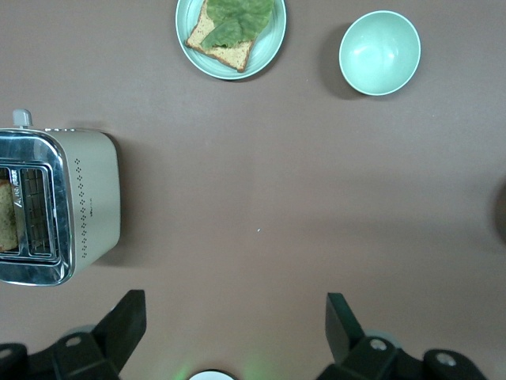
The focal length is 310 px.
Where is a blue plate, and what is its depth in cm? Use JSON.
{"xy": [267, 43], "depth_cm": 55.6}
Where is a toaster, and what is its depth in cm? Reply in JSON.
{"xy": [60, 172], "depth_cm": 45.2}
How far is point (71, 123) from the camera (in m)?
0.61
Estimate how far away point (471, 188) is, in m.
0.60
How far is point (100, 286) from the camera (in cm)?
67.9
